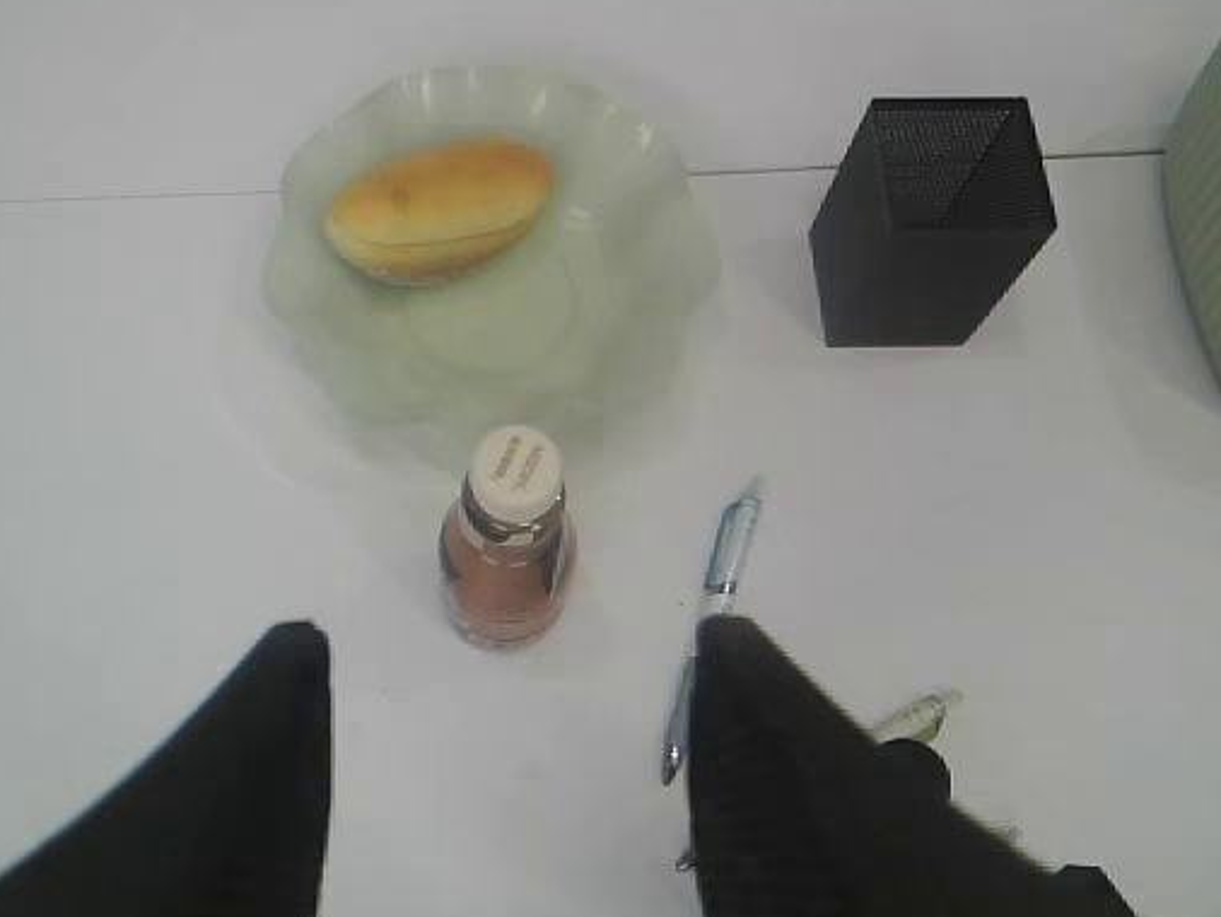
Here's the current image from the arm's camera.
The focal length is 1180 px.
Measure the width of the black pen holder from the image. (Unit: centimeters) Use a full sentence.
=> The true width of the black pen holder is 12.0 centimeters.
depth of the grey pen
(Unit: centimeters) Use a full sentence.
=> Along the camera's viewing axis, the grey pen is 55.7 centimeters out.
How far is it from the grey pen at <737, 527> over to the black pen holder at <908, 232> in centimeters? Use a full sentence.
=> As the crow flies, the grey pen at <737, 527> to the black pen holder at <908, 232> is 15.3 centimeters.
